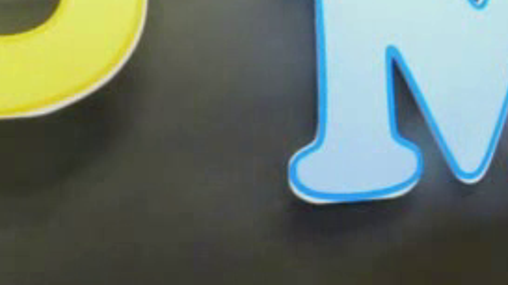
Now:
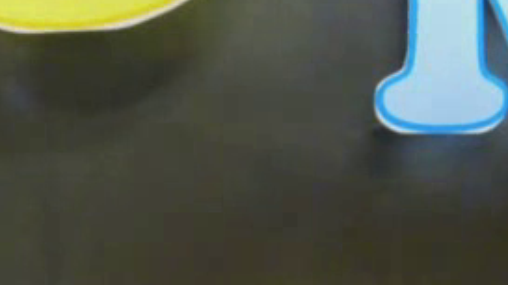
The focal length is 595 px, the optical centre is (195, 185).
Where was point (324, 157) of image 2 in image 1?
[245, 227]
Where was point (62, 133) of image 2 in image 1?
out of view
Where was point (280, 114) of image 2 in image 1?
[197, 188]
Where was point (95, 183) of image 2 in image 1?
[26, 260]
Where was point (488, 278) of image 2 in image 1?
out of view
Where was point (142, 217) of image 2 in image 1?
out of view
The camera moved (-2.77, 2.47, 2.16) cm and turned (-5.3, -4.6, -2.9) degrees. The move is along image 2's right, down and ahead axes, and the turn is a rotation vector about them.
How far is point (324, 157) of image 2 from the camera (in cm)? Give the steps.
Match in image 1: (245, 227)
Lens distortion: too large to triangulate
Depth ≈ 53.2 cm
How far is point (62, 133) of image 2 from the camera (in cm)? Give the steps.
Match in image 1: out of view, so can't triangulate
Depth ≈ 53.8 cm
